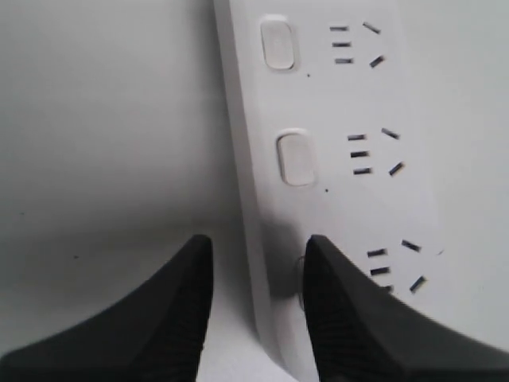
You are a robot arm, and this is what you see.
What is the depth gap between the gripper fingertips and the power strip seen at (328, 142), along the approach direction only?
The power strip seen at (328, 142): 3 centimetres.
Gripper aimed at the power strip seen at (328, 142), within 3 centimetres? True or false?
false
